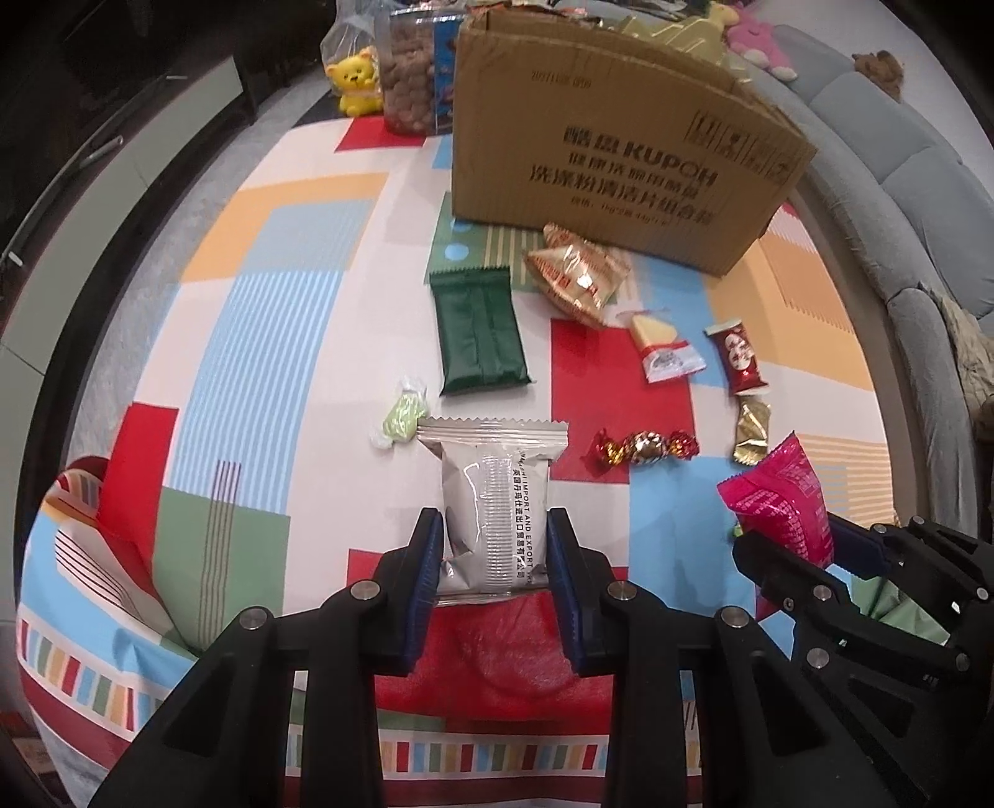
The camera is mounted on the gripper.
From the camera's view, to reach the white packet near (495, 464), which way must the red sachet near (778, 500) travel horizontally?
left
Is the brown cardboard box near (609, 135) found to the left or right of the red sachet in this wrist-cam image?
left
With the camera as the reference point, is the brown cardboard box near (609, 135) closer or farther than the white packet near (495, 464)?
farther
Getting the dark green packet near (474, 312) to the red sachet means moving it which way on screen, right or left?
right
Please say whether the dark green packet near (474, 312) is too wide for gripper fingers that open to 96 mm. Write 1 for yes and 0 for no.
0
